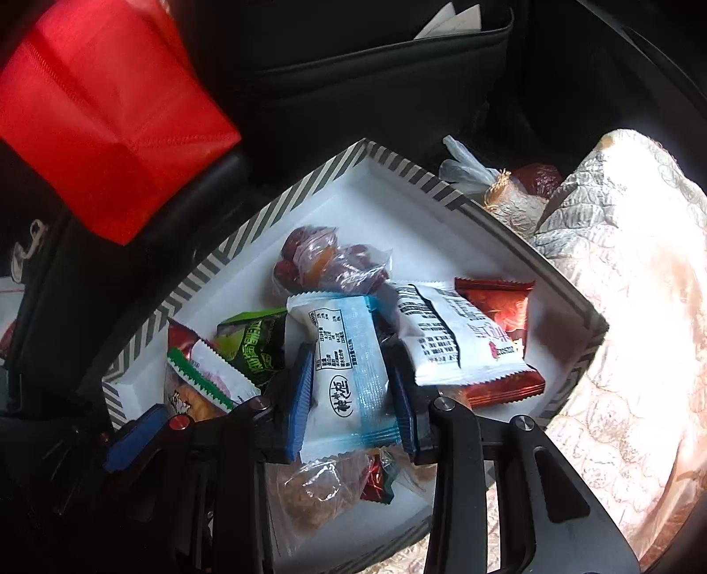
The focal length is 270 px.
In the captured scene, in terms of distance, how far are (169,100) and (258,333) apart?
0.182 metres

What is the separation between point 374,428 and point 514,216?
37.5 cm

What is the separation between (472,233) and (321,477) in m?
0.167

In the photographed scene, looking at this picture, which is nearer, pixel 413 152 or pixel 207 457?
pixel 207 457

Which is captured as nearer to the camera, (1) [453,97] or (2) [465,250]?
(2) [465,250]

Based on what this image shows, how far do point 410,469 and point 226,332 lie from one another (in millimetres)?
138

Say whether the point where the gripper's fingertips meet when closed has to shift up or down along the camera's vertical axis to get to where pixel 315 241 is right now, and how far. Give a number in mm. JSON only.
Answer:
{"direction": "up", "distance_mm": 65}

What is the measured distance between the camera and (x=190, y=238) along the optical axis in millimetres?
230

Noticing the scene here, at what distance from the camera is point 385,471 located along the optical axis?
11.8 cm

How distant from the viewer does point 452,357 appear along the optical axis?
0.104 meters

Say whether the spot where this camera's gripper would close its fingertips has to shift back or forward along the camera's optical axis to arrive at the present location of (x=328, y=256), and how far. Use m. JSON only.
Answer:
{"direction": "forward", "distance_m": 0.031}

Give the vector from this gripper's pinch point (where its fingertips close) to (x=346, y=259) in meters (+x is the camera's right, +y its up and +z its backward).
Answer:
(-0.003, 0.053, -0.028)

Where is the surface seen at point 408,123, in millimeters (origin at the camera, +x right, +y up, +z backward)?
(66, 185, -261)

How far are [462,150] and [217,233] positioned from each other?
34.1 centimetres

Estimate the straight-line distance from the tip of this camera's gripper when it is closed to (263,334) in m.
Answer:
0.061

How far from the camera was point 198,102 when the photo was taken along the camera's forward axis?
5.78 inches

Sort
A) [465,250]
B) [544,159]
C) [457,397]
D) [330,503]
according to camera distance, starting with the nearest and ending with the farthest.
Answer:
[330,503], [457,397], [465,250], [544,159]

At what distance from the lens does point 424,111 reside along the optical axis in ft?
0.840

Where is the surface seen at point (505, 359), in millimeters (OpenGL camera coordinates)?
(72, -33, -109)

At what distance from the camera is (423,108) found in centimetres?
25.1

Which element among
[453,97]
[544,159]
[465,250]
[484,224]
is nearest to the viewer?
[484,224]

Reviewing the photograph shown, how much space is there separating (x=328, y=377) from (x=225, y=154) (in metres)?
0.207

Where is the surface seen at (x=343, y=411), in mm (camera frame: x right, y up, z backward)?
(-2, -46, -95)

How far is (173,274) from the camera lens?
9.14 inches

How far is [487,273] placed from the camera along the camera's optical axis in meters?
0.167

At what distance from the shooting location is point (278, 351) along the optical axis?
0.153 m

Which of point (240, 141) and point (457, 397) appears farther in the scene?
point (240, 141)
